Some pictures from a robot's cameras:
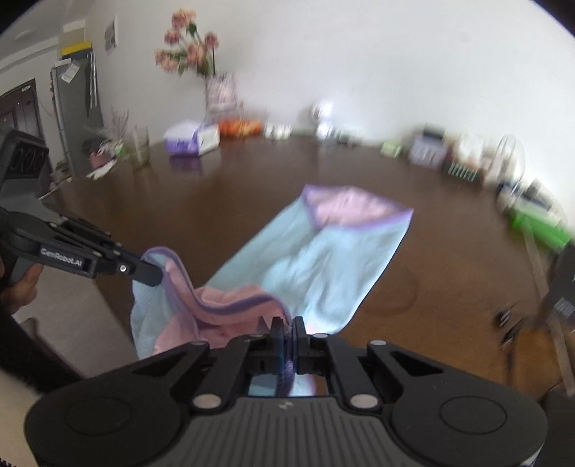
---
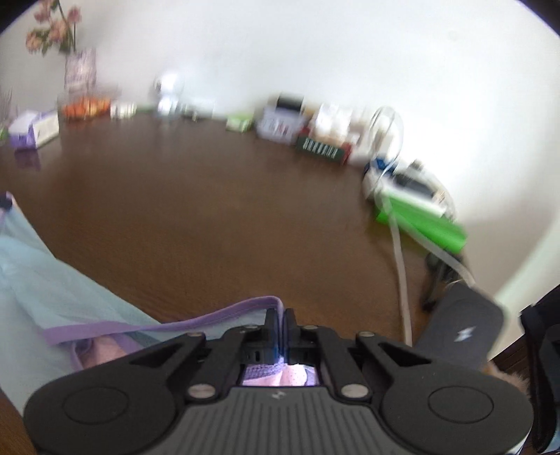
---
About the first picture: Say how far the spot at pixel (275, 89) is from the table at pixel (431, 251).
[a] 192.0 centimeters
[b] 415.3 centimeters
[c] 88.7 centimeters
c

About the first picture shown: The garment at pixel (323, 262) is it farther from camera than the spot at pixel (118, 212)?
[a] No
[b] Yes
a

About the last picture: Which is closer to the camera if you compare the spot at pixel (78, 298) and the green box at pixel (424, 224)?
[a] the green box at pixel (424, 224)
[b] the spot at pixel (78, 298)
b

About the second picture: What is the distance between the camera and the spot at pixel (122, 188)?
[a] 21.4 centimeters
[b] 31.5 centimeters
b

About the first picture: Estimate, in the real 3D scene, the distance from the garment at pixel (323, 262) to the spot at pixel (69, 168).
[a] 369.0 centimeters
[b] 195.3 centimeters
a

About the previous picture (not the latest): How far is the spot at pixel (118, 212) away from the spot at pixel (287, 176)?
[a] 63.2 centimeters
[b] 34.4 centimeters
b

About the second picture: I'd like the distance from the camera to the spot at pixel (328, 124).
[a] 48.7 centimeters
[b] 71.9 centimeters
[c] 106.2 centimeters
a

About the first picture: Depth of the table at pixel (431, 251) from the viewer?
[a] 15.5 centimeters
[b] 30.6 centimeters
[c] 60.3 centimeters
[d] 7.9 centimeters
b

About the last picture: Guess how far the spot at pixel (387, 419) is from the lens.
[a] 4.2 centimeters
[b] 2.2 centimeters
a

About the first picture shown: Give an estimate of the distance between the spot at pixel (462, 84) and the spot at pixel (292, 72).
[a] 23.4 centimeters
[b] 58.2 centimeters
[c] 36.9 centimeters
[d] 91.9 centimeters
b

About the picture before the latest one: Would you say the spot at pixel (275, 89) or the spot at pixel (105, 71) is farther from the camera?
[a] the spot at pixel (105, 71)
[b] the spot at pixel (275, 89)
a

